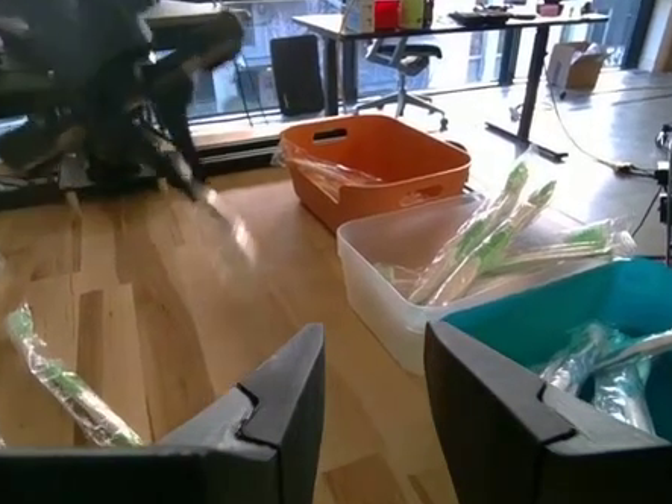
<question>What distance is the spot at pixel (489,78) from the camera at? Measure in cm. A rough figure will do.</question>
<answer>400 centimeters</answer>
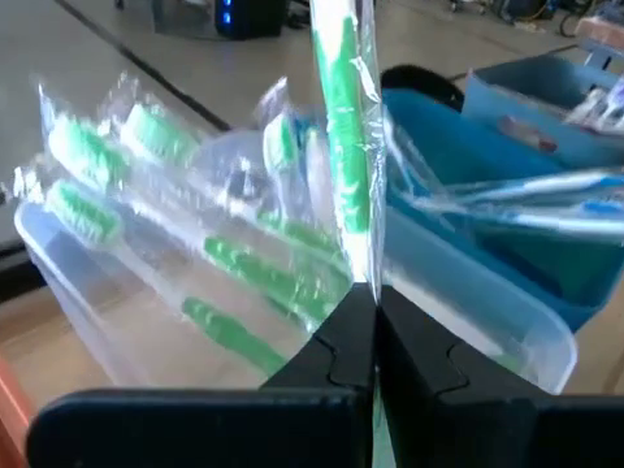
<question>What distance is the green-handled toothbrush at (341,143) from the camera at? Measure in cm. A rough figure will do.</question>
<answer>11 centimeters</answer>
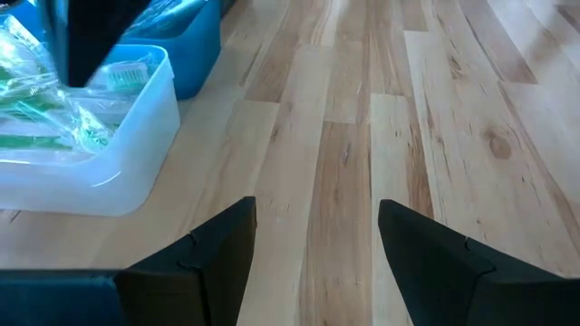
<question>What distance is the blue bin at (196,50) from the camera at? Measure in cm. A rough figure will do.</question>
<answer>27 centimeters</answer>
